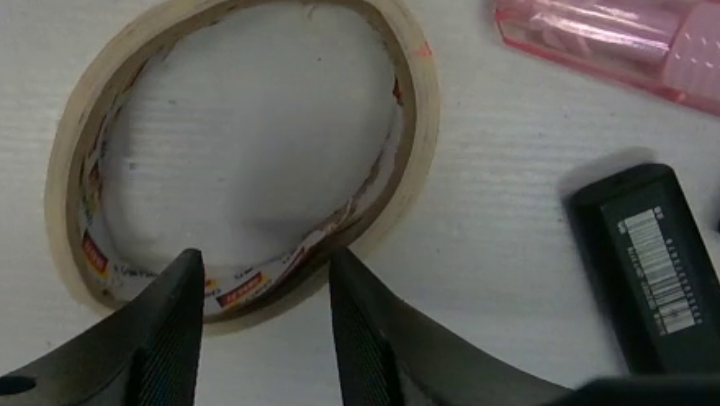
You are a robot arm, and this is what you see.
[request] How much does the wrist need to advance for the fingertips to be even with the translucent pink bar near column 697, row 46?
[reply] 24 millimetres
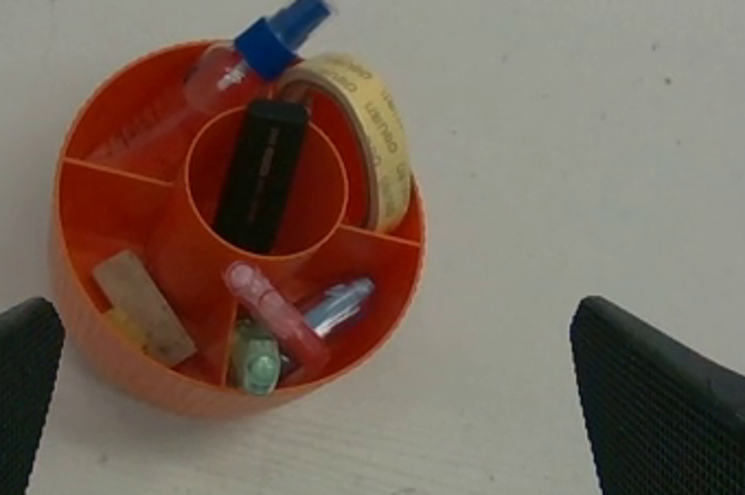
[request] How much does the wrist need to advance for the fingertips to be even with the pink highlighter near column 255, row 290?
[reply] 96 millimetres
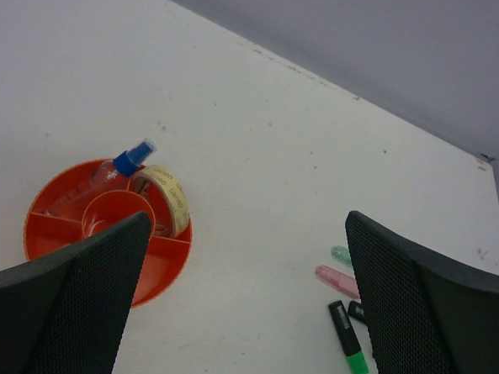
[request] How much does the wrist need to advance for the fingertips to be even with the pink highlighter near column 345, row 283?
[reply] 137 millimetres
